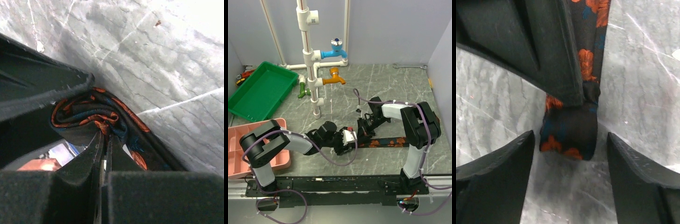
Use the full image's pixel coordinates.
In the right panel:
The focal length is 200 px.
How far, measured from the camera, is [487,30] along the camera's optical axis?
0.354 feet

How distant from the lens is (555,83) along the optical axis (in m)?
0.127

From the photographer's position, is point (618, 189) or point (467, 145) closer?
point (618, 189)

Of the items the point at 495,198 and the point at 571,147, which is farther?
the point at 571,147

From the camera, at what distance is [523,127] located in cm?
16.3

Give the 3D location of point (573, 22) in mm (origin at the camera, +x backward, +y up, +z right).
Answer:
(-162, 72, 5)

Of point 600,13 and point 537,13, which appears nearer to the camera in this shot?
point 537,13

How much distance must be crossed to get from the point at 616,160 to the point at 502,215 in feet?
0.200

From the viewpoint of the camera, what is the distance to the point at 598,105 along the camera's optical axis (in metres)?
0.158

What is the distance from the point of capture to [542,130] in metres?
0.145

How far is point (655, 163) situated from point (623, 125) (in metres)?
0.067

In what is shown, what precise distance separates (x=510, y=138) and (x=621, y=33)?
126 millimetres

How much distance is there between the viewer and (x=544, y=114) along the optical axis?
6.41 inches

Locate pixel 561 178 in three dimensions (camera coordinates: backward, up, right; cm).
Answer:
(-15.3, -5.1, -0.5)

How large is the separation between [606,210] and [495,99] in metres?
0.123

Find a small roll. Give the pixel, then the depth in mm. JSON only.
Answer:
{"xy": [571, 133], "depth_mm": 136}

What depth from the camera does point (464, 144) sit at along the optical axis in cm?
16.8

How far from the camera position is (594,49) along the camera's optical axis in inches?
6.34
